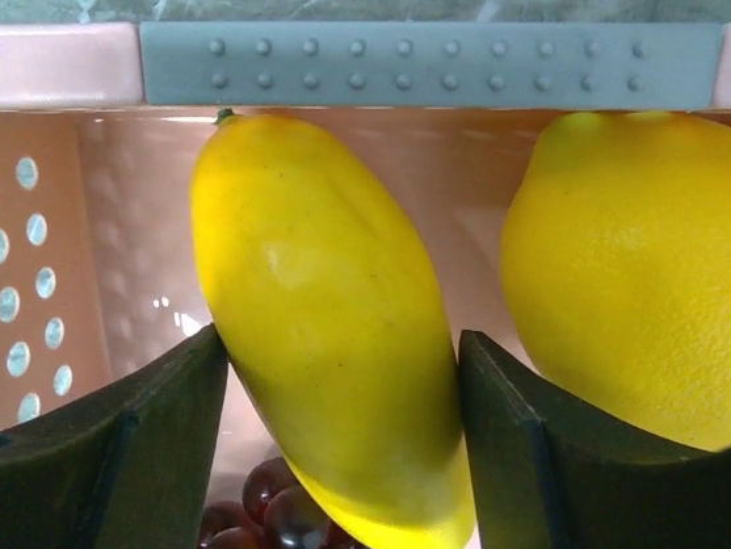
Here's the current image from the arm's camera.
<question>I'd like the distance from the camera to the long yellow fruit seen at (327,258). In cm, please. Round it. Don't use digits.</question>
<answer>eleven centimetres</answer>
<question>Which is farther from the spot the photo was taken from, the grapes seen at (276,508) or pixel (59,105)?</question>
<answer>the grapes seen at (276,508)</answer>
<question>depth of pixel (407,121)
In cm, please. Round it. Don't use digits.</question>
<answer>sixteen centimetres</answer>
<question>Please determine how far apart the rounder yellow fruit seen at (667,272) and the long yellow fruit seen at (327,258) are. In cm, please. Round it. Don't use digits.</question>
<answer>seven centimetres</answer>
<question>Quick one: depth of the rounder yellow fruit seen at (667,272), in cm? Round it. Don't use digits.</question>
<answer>twelve centimetres</answer>
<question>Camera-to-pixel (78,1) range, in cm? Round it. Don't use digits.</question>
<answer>fifteen centimetres</answer>
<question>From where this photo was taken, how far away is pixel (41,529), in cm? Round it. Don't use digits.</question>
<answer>six centimetres</answer>
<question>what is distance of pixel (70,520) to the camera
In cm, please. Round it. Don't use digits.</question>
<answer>seven centimetres</answer>
